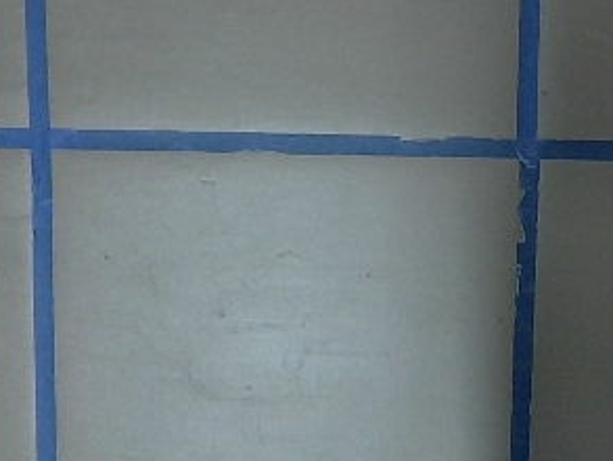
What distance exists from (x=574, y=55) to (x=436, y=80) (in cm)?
6.9

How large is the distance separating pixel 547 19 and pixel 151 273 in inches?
9.19

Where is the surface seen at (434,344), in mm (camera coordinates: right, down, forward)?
(64, 58, 489)

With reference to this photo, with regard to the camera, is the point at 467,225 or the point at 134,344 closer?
the point at 467,225

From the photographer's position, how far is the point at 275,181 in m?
0.489

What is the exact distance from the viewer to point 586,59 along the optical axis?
45.8cm

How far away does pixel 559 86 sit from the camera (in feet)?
1.515

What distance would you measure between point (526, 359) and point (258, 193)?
15.8 cm

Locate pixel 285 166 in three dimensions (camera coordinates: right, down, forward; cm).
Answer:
(-1.0, -3.2, 48.7)

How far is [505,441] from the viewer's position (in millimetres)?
492

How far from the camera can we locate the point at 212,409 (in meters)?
0.510

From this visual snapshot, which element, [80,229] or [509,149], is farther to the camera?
[80,229]

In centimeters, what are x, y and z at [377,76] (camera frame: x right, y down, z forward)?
(3.5, -7.5, 47.4)

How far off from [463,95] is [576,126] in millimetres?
58

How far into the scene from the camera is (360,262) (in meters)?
0.489

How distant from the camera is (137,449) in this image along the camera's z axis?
519 mm

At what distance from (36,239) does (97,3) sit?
0.399 feet

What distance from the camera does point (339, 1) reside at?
18.55 inches

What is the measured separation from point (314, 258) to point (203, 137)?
0.081 metres

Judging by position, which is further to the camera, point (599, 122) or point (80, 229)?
point (80, 229)

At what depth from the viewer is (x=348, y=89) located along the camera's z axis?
47.7 cm
